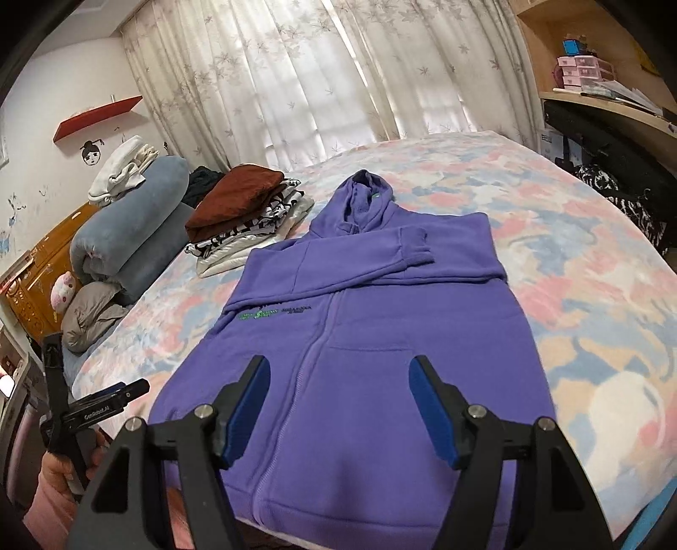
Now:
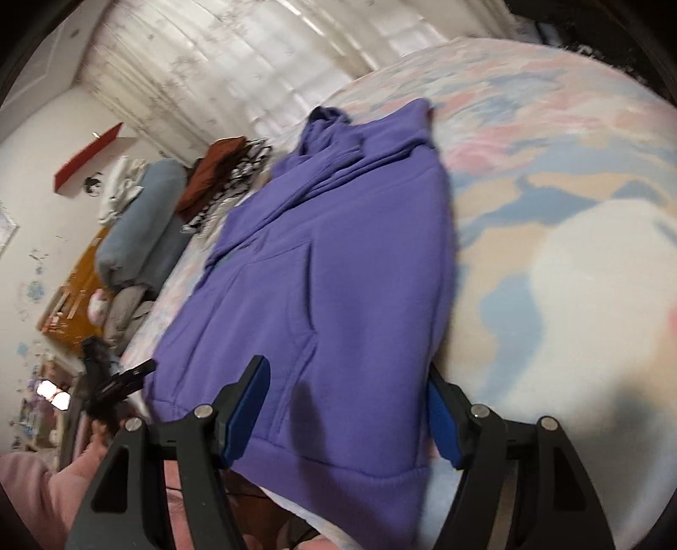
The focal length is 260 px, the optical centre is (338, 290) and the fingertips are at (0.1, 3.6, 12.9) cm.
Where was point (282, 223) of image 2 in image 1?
[351, 305]
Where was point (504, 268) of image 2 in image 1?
[572, 407]
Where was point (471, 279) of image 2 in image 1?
[559, 414]
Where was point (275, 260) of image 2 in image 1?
[370, 357]
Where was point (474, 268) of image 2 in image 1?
[560, 406]
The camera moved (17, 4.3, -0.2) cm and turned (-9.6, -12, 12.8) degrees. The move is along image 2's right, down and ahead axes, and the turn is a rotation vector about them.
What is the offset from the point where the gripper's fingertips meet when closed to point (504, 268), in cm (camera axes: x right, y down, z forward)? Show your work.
Match in image 1: (572, 407)
Lens distortion: too large to triangulate
Estimated depth ~ 11.2 cm
Right of the camera ~ 8.4 cm
Down from the camera ~ -1.1 cm
Offset = (right, down, depth) - fingertips = (8.4, -1.1, 11.2) - (0.1, 3.6, 12.9) = (8.3, -4.7, -1.7) cm
Between the fingers? no
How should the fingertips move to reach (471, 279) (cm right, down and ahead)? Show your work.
Match in image 1: (559, 414)
Lens distortion: too large to triangulate
Estimated depth ~ 12.2 cm
Right of the camera ~ 6.9 cm
Down from the camera ~ -0.6 cm
Offset = (right, down, depth) - fingertips = (6.9, -0.6, 12.2) - (0.1, 3.6, 12.9) = (6.8, -4.2, -0.7) cm
Between the fingers? no
